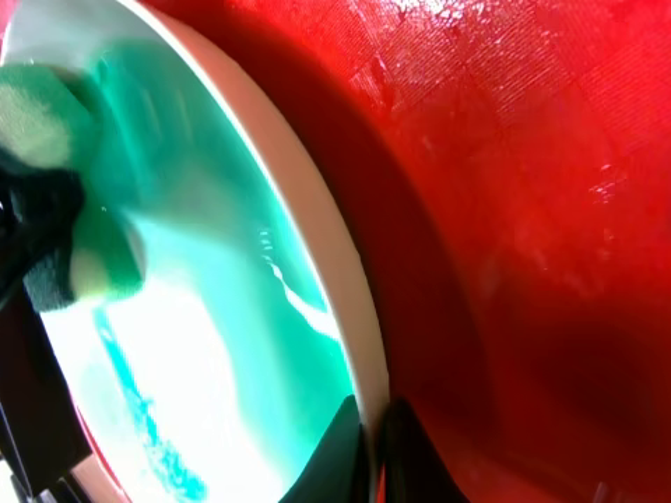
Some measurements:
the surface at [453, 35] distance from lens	0.072 m
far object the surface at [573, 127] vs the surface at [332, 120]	The surface at [332, 120]
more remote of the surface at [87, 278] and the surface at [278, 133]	The surface at [87, 278]
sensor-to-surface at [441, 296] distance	0.088 m
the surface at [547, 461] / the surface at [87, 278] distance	0.151 m
